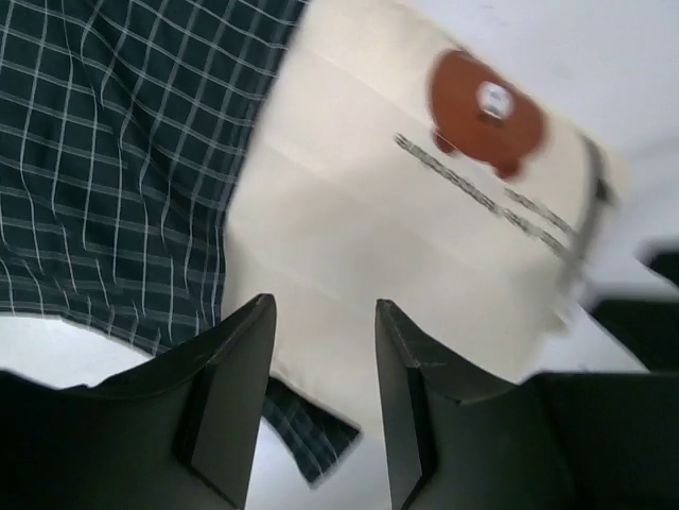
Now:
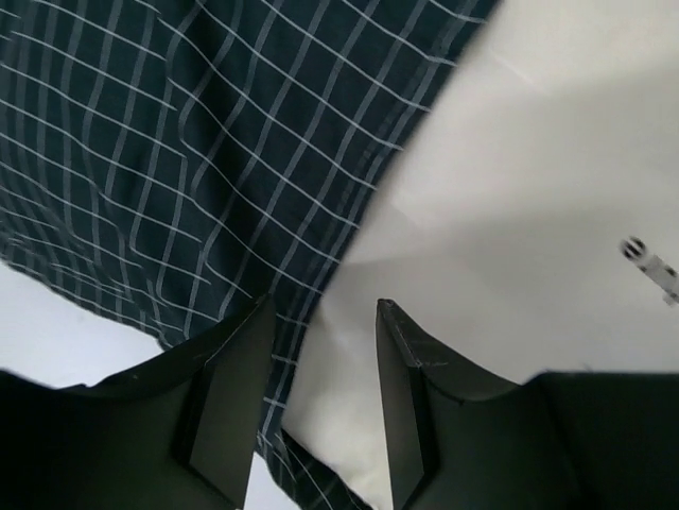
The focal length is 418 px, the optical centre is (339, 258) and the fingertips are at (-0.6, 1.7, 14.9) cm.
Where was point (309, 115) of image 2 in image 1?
[196, 84]
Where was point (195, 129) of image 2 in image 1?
[114, 93]
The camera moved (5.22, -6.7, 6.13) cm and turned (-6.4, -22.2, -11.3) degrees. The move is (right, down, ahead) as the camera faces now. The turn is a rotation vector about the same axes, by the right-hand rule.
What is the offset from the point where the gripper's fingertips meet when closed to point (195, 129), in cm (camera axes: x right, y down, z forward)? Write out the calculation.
Match in image 1: (114, 93)
Lens distortion: small
Corrected for the turn = (114, 93) rotated by (6.4, 22.2, 11.3) degrees = (325, 33)
Parallax in x = 325 - 195 = 130 px
Pixels from centre = 325 - 339 = -14 px
Depth = (focal length · move right - pixels from centre · move ahead) / parallax = (418 · 5.22 - (-14) · 6.13) / 130 = (2181.96 - (-85.82)) / 130 = 2267.78 / 130 = 17.4 cm
Right of the camera = (x - centre x) · depth / focal length = (195 - 339) · 17.4 / 418 = -6.0 cm
Down from the camera = (y - centre y) · depth / focal length = (129 - 258) · 17.4 / 418 = -5.4 cm
Offset = (right, down, depth) - fingertips = (-6.0, -5.4, 17.4) - (-0.6, 1.7, 14.9) = (-5.4, -7.1, 2.5) cm
Between the fingers? no
